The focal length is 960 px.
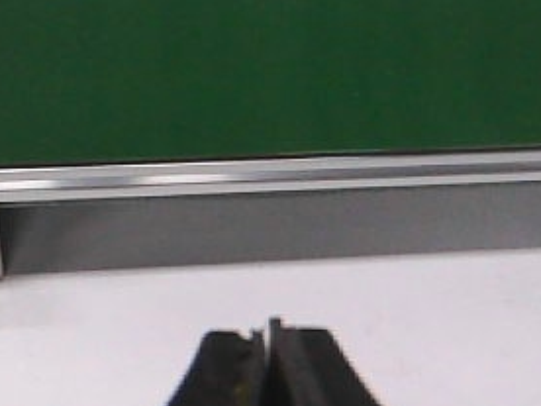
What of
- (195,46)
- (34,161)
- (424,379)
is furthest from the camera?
(195,46)

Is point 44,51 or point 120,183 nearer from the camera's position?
point 120,183

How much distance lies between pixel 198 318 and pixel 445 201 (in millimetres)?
129

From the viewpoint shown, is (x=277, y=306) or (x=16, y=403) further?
(x=277, y=306)

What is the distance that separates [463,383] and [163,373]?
0.431ft

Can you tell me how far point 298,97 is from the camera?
1.439 feet

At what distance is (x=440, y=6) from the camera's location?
494mm

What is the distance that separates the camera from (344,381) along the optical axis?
0.346 ft

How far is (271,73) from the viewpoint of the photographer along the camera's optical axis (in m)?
0.448

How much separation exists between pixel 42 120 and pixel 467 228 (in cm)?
21.3

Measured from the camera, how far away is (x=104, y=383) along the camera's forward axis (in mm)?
411

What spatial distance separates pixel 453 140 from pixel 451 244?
7.4 centimetres

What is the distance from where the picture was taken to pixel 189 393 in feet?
0.334

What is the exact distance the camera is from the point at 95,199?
415 mm

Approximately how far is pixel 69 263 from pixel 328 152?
132 mm

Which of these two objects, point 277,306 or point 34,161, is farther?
point 277,306

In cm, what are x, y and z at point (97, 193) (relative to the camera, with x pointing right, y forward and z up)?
(-7.4, 41.1, 0.4)

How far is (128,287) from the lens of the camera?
447mm

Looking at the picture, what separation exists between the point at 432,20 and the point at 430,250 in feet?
0.381

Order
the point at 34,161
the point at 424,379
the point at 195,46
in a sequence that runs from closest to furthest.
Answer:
the point at 34,161
the point at 424,379
the point at 195,46

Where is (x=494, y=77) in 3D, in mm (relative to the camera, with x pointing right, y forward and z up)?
(108, 460, 60)

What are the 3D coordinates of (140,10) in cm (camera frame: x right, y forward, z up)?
(-6.4, 47.0, 9.5)

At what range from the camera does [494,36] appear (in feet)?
1.579
